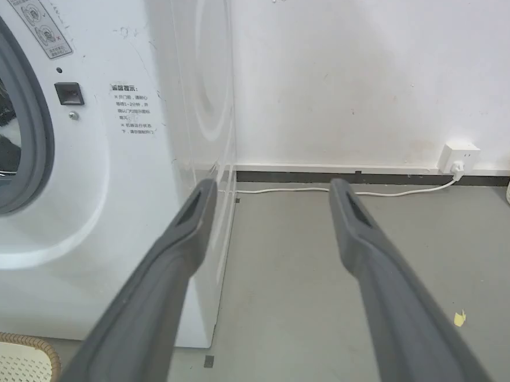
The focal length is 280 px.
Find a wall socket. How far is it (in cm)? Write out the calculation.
Location: (461, 151)
Edge pixels: (440, 157), (478, 157)
Apparent span = 478 - 440 = 38 px
Actual span ≈ 11.0 cm
Depth = focal length · actual span / apparent span = 280 · 11.0 / 38 = 81.1 cm
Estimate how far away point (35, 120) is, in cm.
28.0
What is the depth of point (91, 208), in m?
0.34
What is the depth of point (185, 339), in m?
0.48
